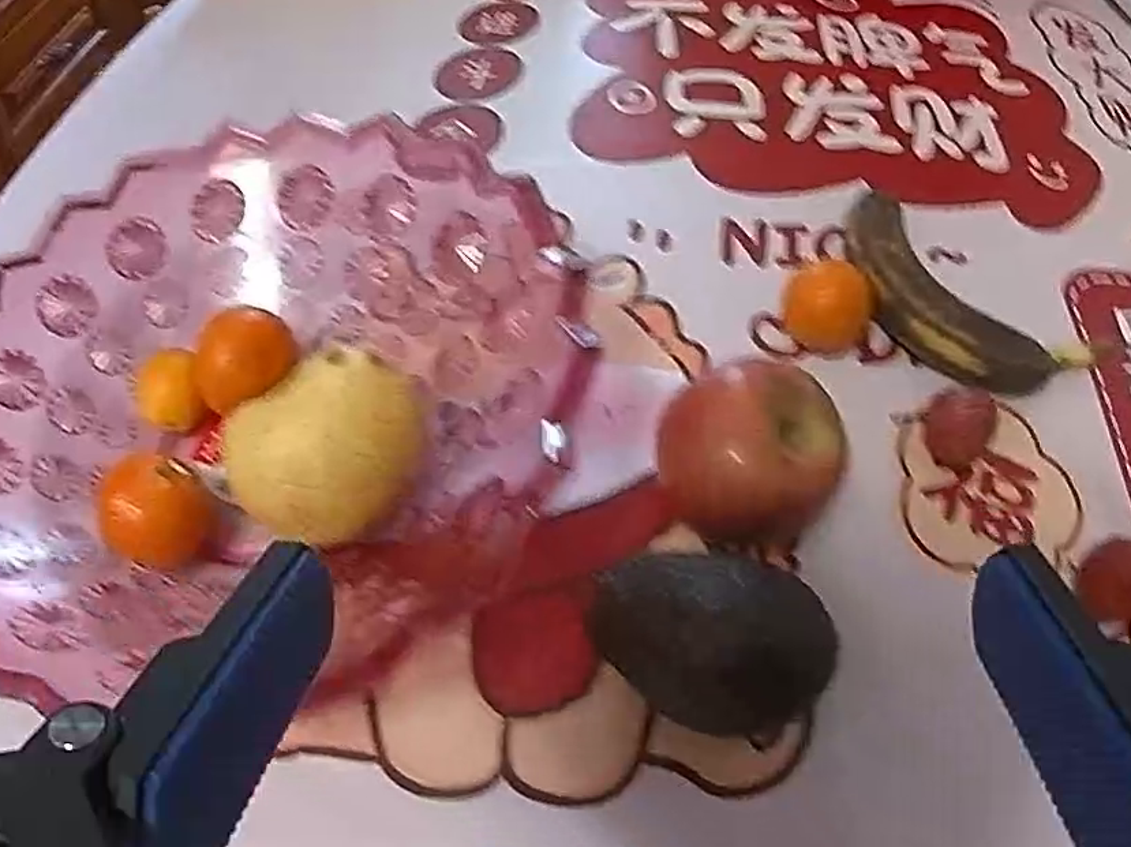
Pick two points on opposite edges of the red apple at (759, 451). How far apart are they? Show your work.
Physical size ~ 6.5 cm
Opposite edges: (658, 436), (848, 465)
Size in the image = sqrt((848 - 658)**2 + (465 - 436)**2) = 192 px
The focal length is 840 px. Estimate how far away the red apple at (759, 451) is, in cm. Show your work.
Depth = focal length * physical size / size in the image = 840 * 6.5 / 192 = 28.4 cm
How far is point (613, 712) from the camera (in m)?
0.255
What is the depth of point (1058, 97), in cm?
51.5
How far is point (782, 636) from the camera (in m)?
0.227
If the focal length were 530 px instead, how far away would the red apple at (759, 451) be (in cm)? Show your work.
Depth = focal length * physical size / size in the image = 530 * 6.5 / 192 = 17.9 cm
